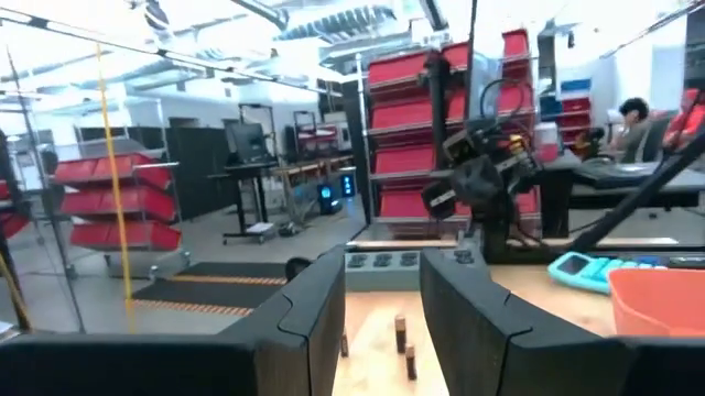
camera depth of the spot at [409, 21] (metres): 4.385
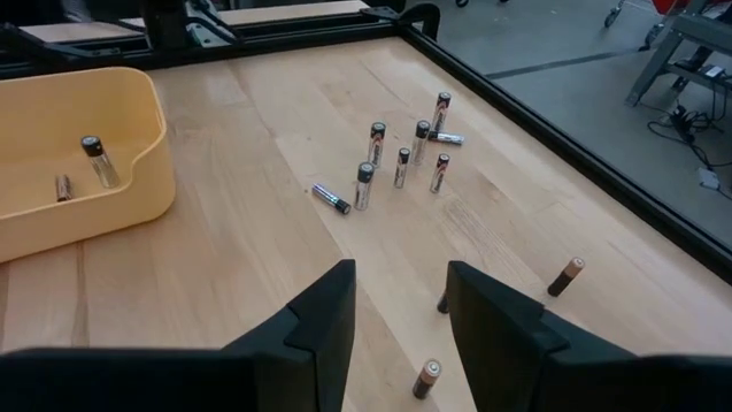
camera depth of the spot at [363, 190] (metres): 0.337
